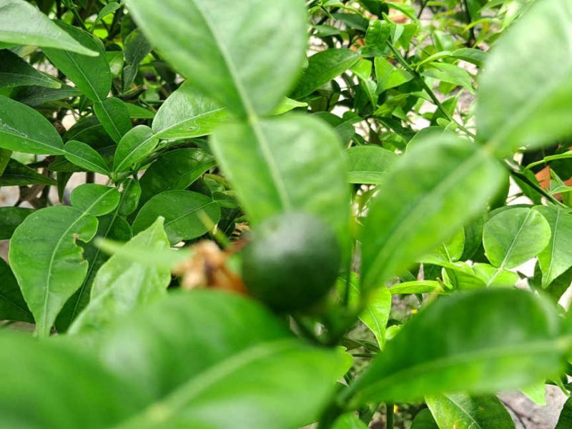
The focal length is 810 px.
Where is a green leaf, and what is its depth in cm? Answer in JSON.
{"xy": [466, 349], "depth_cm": 20.5}
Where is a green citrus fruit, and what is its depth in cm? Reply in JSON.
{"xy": [291, 261], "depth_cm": 20.0}
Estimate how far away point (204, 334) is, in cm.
18.9
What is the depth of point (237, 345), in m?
0.193
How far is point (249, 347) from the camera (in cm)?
19.5
